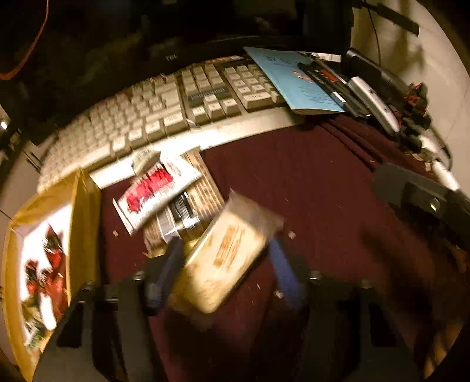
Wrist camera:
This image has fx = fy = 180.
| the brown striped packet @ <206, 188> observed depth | 137 mm. |
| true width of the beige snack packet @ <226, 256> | 35 mm. |
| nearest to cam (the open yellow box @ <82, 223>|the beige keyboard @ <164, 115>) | The open yellow box. |
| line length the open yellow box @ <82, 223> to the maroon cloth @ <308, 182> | 212 mm. |
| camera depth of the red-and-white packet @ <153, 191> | 131 mm. |
